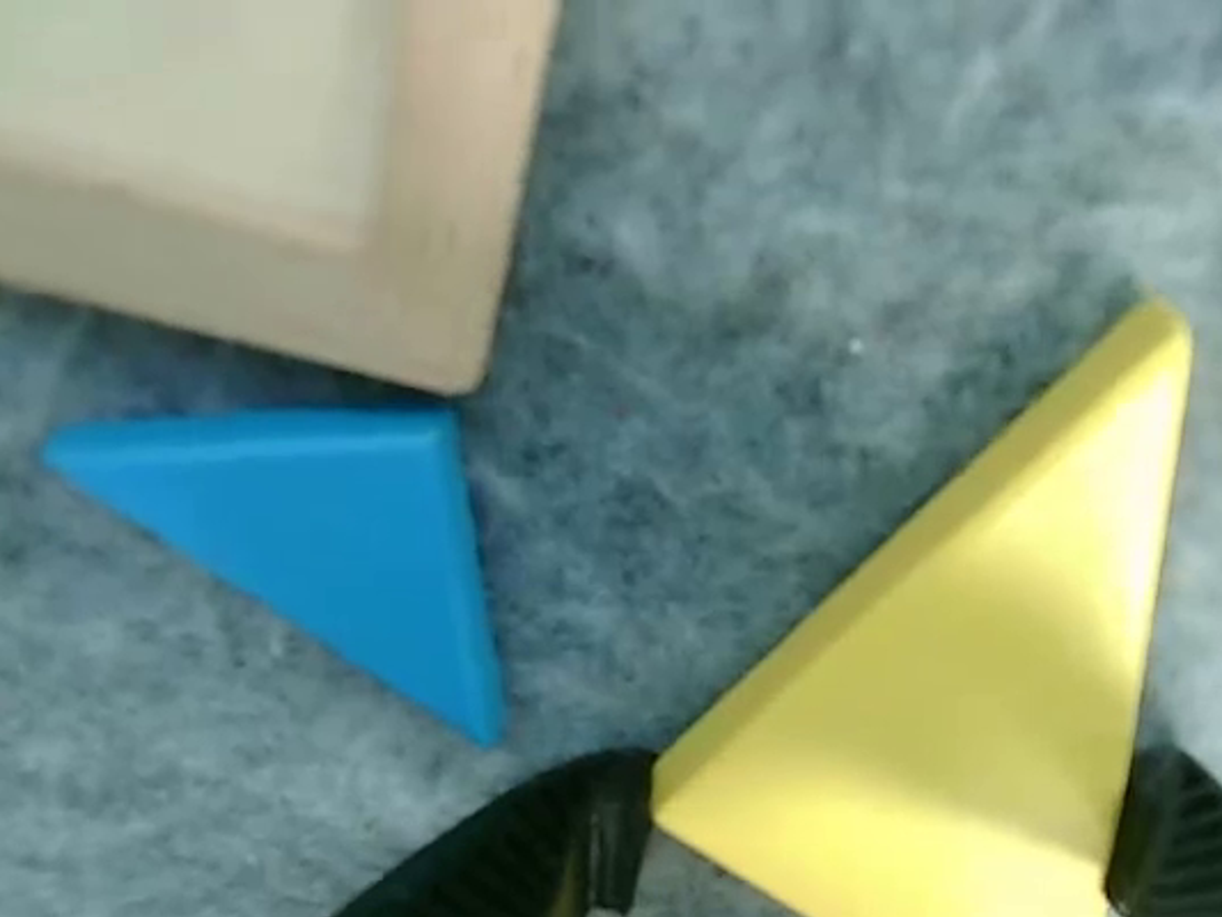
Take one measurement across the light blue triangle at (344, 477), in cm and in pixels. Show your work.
Actual span ≈ 2.1 cm
Endpoints: (265, 602), (388, 409)
Apparent span = √((388 - 265)² + (602 - 409)²) = 229 px
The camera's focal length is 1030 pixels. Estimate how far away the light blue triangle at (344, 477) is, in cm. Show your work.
Distance = focal length × actual span / apparent span = 1030 × 2.1 / 229 = 9.4 cm
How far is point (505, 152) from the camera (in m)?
0.07
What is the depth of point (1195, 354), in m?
0.09
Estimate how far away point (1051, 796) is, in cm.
10.3
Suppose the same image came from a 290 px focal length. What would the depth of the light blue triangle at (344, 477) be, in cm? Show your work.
Distance = focal length × actual span / apparent span = 290 × 2.1 / 229 = 2.7 cm
